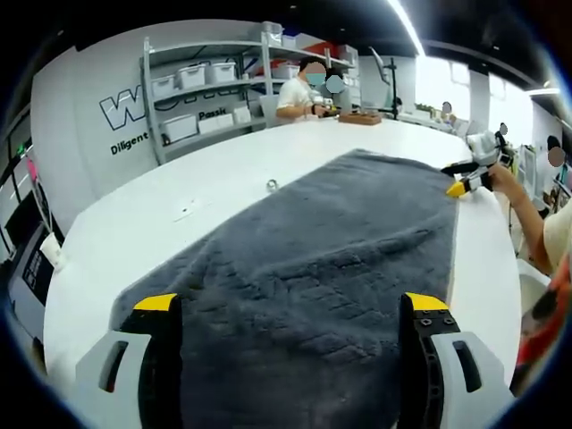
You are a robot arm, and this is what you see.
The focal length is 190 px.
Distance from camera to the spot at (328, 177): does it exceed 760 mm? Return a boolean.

false

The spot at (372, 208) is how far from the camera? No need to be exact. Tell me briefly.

The spot at (372, 208) is at a depth of 28 cm.

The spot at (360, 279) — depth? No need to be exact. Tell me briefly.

The camera sees the spot at (360, 279) at a depth of 18 cm.

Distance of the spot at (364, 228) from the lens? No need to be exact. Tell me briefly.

The camera sees the spot at (364, 228) at a depth of 24 cm.

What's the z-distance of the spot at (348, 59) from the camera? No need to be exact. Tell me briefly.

The camera is separated from the spot at (348, 59) by 342 cm.

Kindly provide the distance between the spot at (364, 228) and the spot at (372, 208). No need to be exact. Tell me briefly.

The distance separating the spot at (364, 228) and the spot at (372, 208) is roughly 6 cm.

